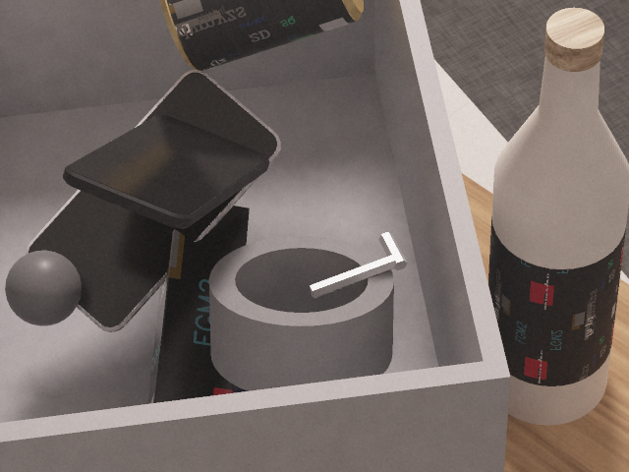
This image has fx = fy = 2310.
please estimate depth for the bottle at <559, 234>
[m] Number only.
1.26
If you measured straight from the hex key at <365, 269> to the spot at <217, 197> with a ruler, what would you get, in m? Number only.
0.10
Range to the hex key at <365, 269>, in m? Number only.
1.31
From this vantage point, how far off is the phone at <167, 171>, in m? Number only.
1.31
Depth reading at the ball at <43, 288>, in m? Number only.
1.35
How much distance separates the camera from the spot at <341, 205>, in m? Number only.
1.51
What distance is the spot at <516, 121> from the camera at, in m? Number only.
2.78
